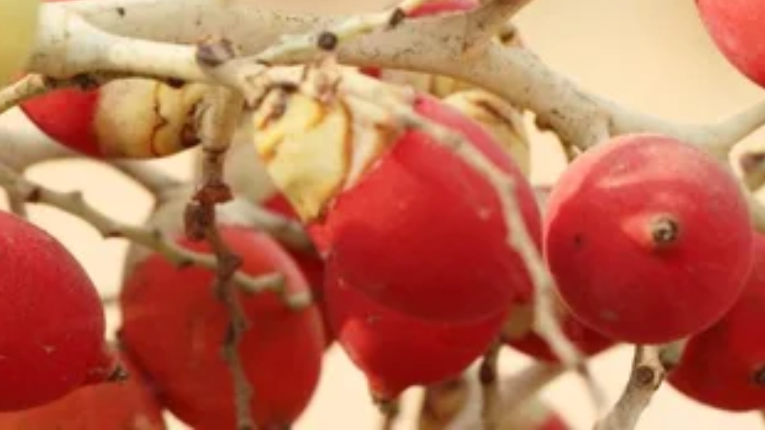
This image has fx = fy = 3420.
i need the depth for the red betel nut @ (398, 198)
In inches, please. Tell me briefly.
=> Roughly 16.1 in.
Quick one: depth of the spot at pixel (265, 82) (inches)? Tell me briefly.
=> 15.5 in from the camera.
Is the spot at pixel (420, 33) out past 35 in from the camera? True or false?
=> false
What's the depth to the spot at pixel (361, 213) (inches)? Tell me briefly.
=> The depth is 16.2 in.
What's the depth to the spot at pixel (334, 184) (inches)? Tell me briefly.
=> Looks like 16.2 in.
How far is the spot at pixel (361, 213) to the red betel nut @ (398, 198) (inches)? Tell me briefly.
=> It comes to 0.2 in.
